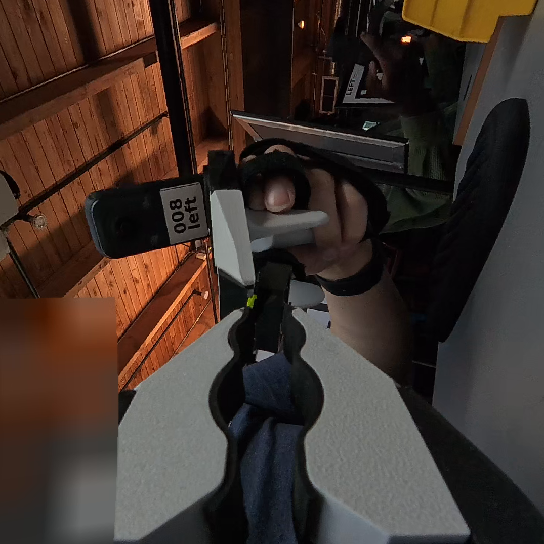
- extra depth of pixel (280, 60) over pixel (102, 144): 1.33 m.
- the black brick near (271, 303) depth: 0.15 m.
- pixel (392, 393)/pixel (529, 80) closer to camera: Pixel (392, 393).
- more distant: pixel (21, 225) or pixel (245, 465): Pixel (21, 225).
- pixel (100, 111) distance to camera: 3.85 m.
